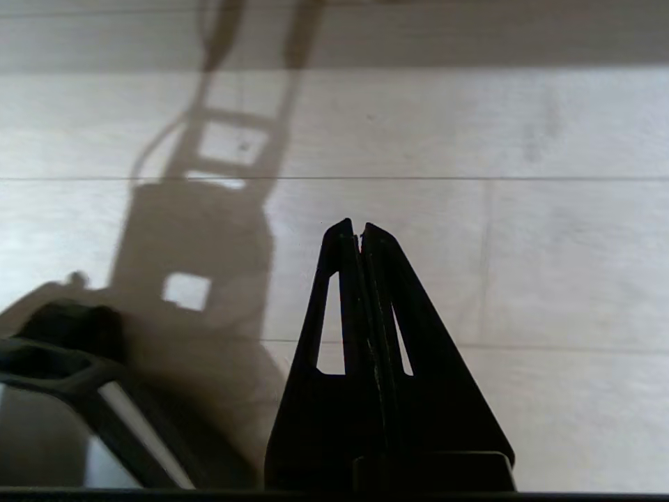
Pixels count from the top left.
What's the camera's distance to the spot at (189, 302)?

It's roughly 54.9 cm from the lens.

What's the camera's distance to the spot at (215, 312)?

It's roughly 54.8 cm from the lens.

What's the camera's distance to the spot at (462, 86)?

It's roughly 50.5 cm from the lens.

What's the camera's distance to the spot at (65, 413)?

It's roughly 30.4 cm from the lens.

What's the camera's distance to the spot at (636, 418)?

It's roughly 52.5 cm from the lens.

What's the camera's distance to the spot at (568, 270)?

It's roughly 51.6 cm from the lens.

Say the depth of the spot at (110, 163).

Roughly 54.0 cm.

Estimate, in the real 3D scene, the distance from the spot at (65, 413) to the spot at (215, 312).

approx 25.0 cm

